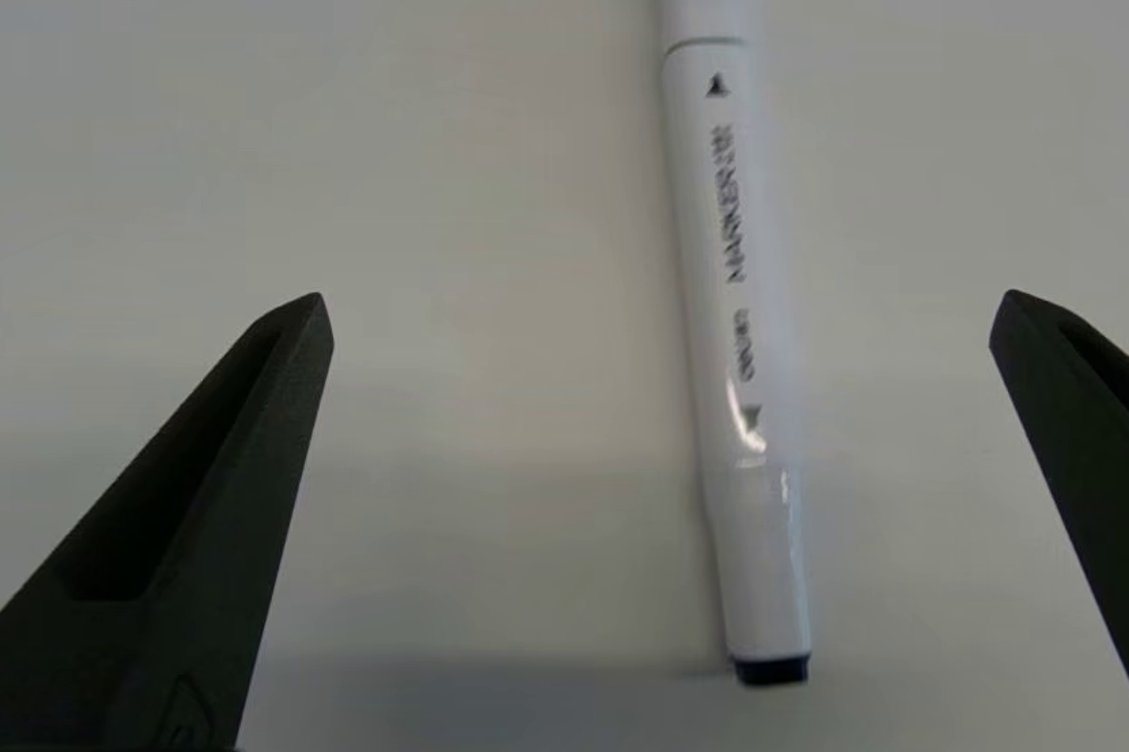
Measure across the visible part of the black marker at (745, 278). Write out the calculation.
Physical span ≈ 2.1 cm
Endpoints: (680, 285), (785, 274)
Apparent span = √((785 - 680)² + (285 - 274)²) = 106 px
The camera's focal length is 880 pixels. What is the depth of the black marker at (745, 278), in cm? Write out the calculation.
Distance from the camera = focal length × physical span / apparent span = 880 × 2.1 / 106 = 17.4 cm
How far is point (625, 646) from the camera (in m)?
0.17
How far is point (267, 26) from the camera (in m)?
0.18
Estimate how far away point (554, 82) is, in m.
0.19
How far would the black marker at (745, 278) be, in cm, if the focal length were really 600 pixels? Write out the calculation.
Distance from the camera = focal length × physical span / apparent span = 600 × 2.1 / 106 = 11.9 cm
